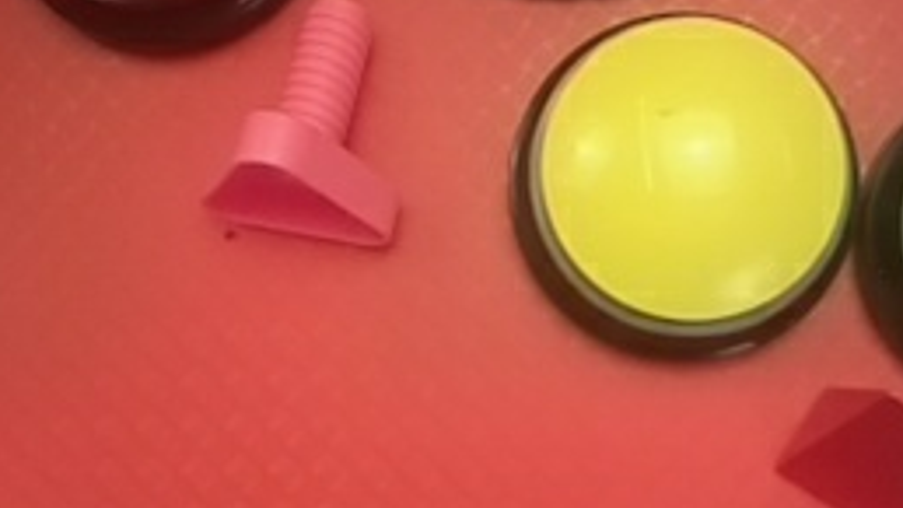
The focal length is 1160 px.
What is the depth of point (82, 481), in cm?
29.0
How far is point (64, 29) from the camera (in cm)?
29.9
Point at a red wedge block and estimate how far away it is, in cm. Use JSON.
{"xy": [887, 457], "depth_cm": 29.1}
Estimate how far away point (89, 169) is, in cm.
29.6
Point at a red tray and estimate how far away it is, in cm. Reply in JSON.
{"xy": [236, 499], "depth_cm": 29.0}
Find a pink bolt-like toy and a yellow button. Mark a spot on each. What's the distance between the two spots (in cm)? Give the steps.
Pink bolt-like toy: pixel (313, 152), depth: about 26.8 cm
Yellow button: pixel (687, 166), depth: about 27.1 cm
Offset across the image: about 8.7 cm
Depth offset = 27.1 - 26.8 = 0.3 cm
Straight-line distance = sqrt(offset across the image^2 + depth offset^2) = sqrt(8.7^2 + 0.3^2) = 8.7 cm
